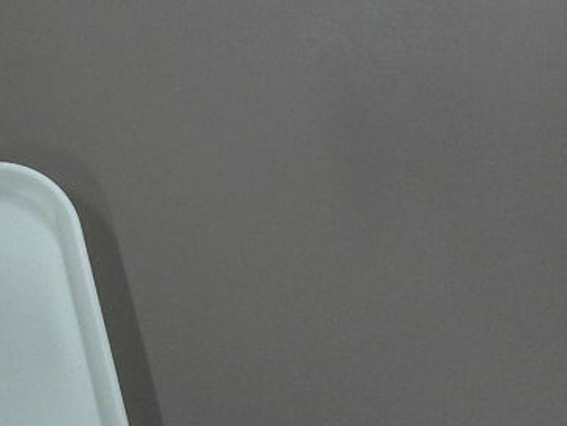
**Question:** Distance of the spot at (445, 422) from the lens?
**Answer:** 31.1 centimeters, roughly.

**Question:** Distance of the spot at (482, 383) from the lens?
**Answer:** 31.9 centimeters, roughly.

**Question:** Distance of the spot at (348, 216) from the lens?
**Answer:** 32.1 centimeters, roughly.

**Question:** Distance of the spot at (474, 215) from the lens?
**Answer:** 33.4 centimeters, roughly.

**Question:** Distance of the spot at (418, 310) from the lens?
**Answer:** 31.9 centimeters, roughly.

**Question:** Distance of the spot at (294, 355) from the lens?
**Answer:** 30.3 centimeters, roughly.

